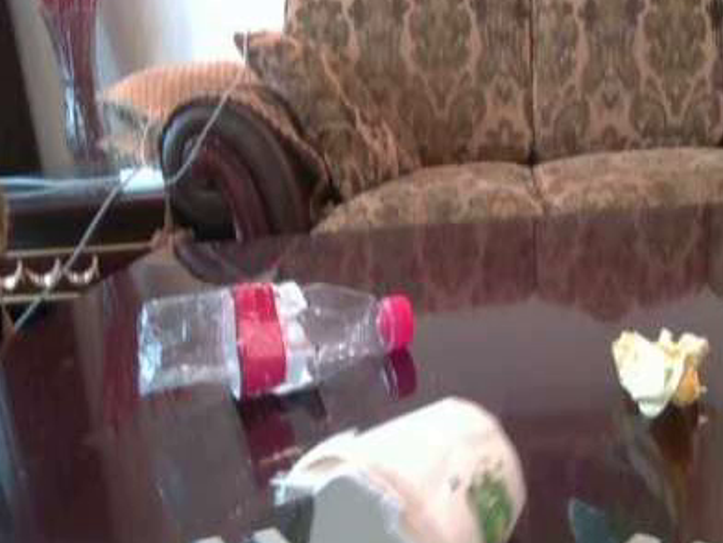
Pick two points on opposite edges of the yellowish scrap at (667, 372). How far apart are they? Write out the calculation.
True size ≈ 4.6 cm
Endpoints: (616, 376), (700, 371)
Size in the image = √((700 - 616)² + (376 - 371)²) = 84 px
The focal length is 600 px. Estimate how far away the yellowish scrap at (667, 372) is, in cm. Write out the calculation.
Depth = focal length · true size / size in the image = 600 · 4.6 / 84 = 32.9 cm
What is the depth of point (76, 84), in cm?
208.0
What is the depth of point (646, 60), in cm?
164.7
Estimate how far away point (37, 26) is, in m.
2.28
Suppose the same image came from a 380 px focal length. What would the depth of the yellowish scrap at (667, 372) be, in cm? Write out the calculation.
Depth = focal length · true size / size in the image = 380 · 4.6 / 84 = 20.8 cm
